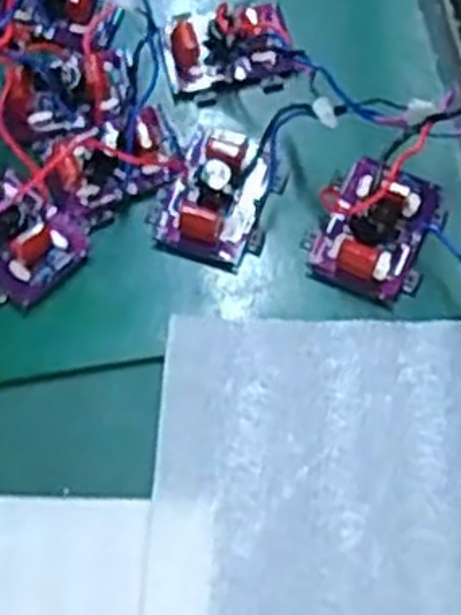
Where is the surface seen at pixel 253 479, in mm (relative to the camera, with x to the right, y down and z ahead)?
(14, 107, 643)

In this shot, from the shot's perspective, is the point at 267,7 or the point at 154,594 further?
the point at 267,7

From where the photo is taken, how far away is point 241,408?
658 millimetres

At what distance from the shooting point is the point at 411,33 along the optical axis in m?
0.789

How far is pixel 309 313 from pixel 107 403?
0.149 meters

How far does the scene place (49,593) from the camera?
0.626 metres

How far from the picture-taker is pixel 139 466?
2.159 ft

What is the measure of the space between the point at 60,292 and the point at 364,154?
0.244m

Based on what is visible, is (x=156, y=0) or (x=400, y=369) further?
(x=156, y=0)

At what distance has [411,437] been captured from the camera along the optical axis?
65.5 centimetres

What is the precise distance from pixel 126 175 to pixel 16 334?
0.443 ft

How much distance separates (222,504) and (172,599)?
6.3 centimetres

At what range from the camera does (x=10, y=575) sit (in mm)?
632

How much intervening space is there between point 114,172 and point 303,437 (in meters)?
0.227

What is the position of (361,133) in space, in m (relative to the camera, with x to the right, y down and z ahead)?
(0.097, -0.129, 0.739)

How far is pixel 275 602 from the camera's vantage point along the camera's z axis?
24.34 inches

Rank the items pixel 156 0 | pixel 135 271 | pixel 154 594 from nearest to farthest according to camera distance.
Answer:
pixel 154 594, pixel 135 271, pixel 156 0

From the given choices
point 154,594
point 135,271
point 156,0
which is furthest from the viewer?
point 156,0

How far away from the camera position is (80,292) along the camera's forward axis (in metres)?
0.701

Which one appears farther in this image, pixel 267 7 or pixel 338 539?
pixel 267 7

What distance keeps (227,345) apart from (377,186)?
0.154m

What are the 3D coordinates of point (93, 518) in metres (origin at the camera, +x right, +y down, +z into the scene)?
(-0.086, 0.131, 0.644)

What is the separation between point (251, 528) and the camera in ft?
2.075
